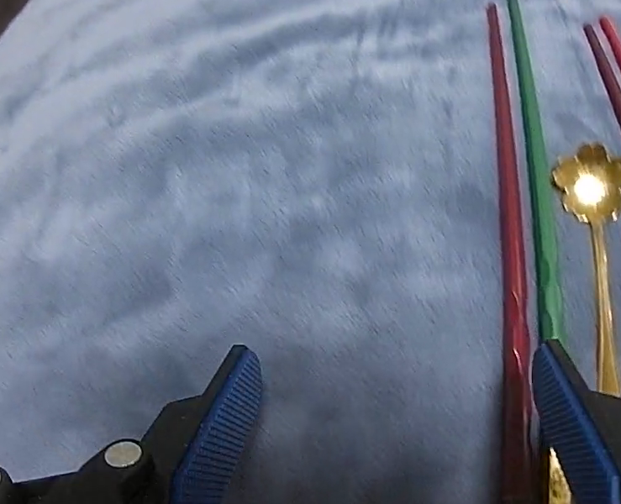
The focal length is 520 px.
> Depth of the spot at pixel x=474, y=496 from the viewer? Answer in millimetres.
124 mm
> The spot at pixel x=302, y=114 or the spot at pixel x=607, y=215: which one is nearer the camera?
the spot at pixel x=607, y=215
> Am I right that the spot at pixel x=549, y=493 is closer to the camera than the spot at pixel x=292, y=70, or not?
yes
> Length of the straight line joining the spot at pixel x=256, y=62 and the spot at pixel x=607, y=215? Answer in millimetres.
148 mm
